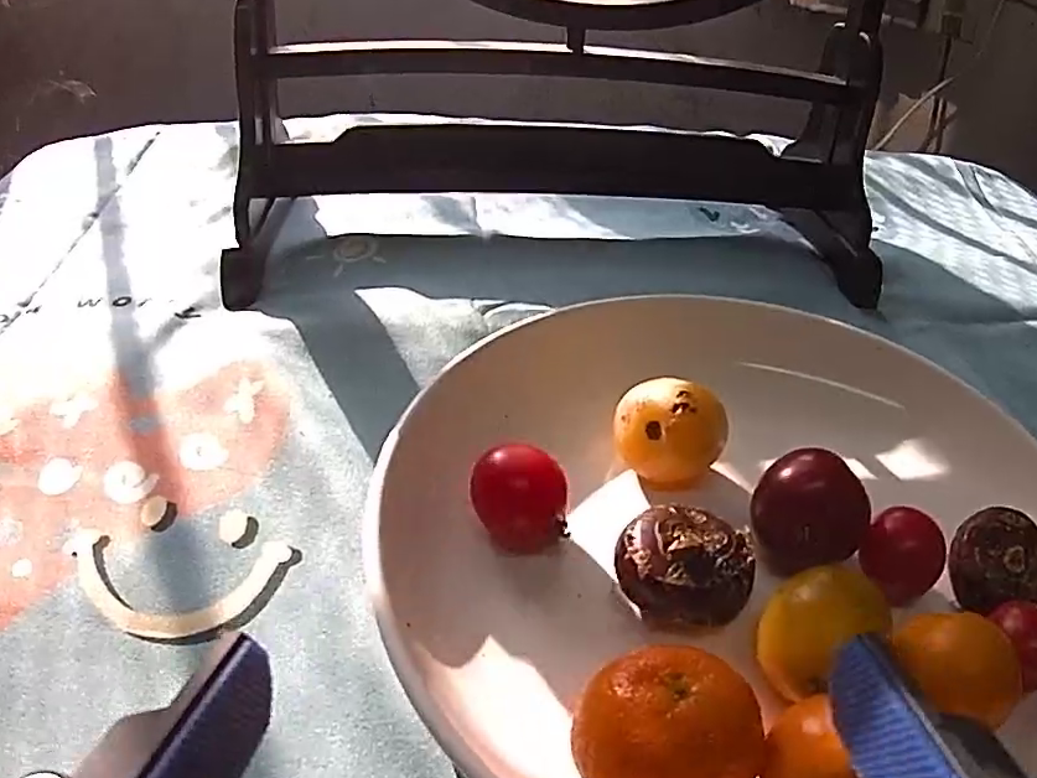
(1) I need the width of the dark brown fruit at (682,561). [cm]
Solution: 4.2 centimeters
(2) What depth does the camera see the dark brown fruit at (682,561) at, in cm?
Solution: 21.3 centimeters
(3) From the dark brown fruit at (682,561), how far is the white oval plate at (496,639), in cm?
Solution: 5.8 centimeters
